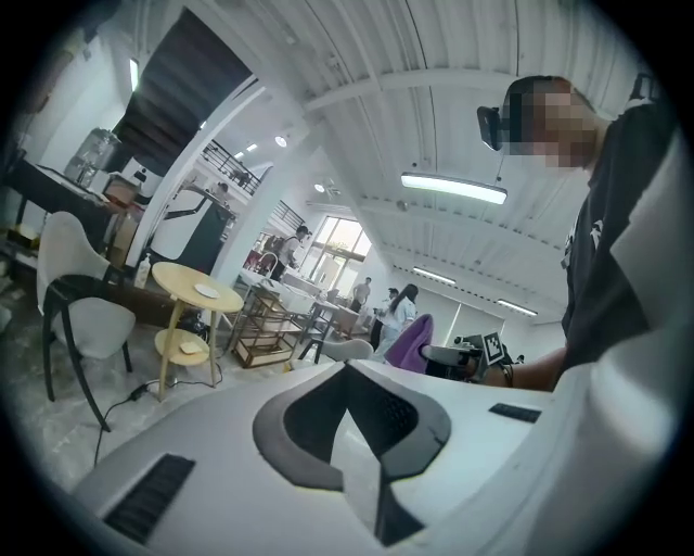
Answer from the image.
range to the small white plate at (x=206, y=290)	0.77 m
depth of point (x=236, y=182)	4.37 m
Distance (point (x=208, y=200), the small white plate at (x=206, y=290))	1.23 m
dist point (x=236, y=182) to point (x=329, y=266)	4.26 m
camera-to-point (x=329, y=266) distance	4.37 m
